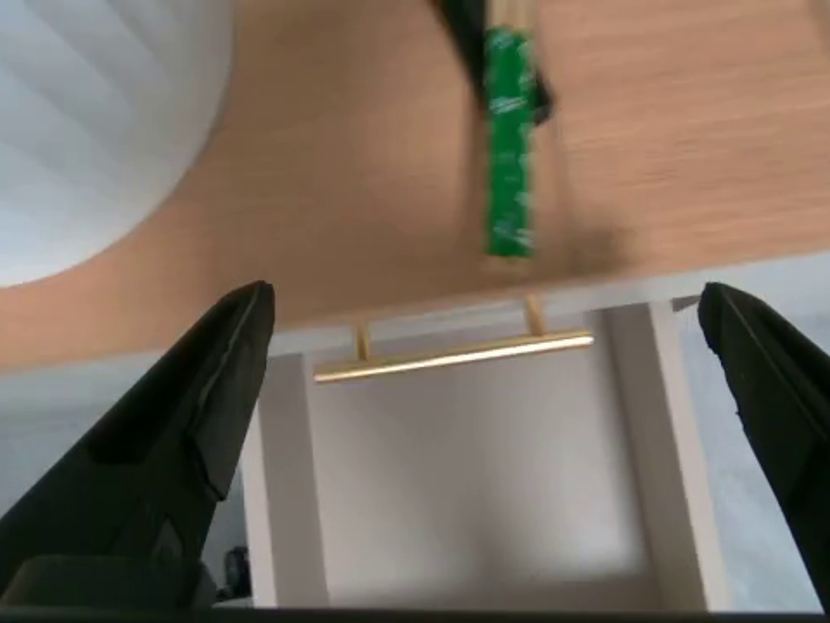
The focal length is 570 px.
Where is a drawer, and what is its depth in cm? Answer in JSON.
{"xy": [488, 485], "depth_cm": 57.8}
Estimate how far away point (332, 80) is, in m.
0.196
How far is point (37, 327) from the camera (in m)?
0.180
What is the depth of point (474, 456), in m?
0.584
